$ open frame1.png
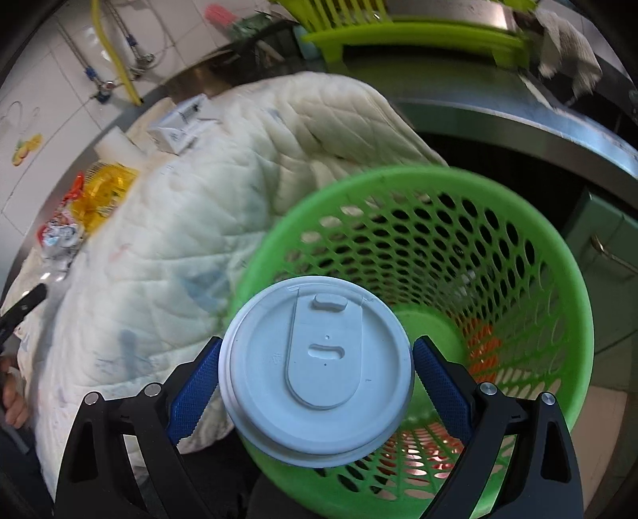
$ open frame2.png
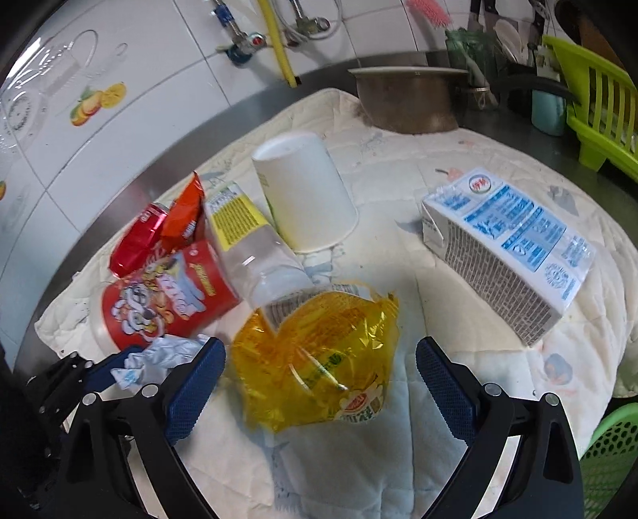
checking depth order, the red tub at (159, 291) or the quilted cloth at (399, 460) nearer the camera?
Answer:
the quilted cloth
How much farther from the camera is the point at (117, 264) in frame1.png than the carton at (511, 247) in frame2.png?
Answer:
4.2 cm
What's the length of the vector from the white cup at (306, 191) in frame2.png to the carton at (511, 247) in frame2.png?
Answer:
about 13.3 cm
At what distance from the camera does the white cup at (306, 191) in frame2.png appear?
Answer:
about 16.3 cm
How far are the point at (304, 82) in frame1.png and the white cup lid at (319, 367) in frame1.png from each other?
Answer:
about 27.0 cm
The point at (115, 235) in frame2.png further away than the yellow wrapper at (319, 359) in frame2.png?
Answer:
yes
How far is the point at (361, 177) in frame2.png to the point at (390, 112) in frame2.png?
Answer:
about 13.4 cm
